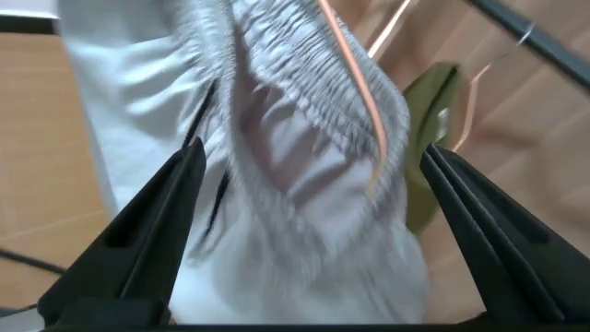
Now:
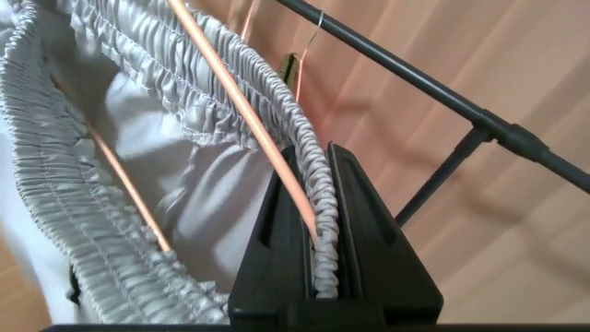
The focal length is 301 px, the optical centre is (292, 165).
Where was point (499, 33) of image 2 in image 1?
out of view
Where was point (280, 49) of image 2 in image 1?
[432, 55]
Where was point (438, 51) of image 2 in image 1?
out of view
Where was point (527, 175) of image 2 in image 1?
out of view
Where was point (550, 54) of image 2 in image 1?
out of view
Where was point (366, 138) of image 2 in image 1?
[510, 180]
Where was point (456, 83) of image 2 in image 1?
out of view
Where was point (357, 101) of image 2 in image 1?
[514, 136]
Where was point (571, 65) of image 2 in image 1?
out of view
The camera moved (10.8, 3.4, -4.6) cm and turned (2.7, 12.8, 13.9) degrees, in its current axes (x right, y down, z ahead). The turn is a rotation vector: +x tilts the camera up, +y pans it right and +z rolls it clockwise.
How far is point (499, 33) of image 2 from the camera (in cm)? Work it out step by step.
In image 1: out of view, so can't triangulate
Depth by eye ~ 48.3 cm
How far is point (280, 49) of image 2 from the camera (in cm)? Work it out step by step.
In image 1: (432, 55)
Lens distortion: small
Without the rotation = (432, 55) rotated by (-2.7, -12.8, -13.9) degrees = (330, 57)
Parallax in x = 330 - 280 = 50 px
Pixels from centre = 330 - 292 = 38 px
Depth = (focal length * move right - pixels from centre * move ahead) / parallax = (301 * 10.8 - 38 * (-4.6)) / 50 = (3250.8 - (-174.8)) / 50 = 3425.6 / 50 = 68.5 cm
